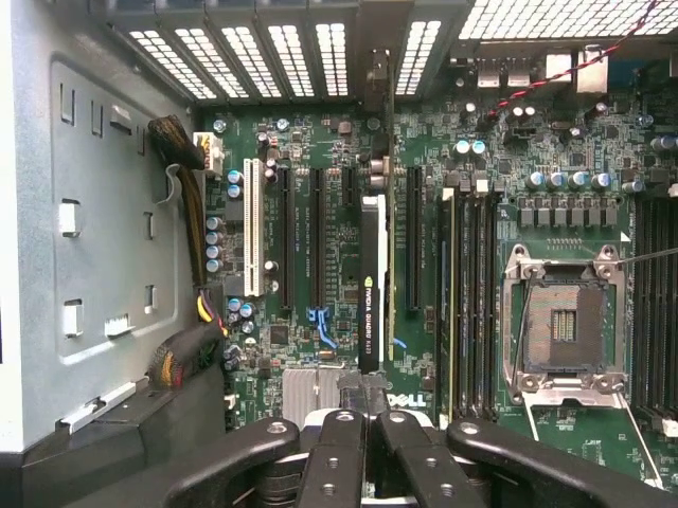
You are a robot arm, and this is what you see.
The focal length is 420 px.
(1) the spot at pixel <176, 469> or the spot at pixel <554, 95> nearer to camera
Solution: spot at pixel <176, 469>
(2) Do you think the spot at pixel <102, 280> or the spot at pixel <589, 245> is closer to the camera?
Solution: spot at pixel <102, 280>
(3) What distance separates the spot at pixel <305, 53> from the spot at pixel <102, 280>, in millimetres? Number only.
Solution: 139
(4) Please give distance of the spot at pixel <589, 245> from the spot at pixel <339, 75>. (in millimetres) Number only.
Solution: 186
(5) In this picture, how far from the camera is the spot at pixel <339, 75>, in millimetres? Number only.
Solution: 225
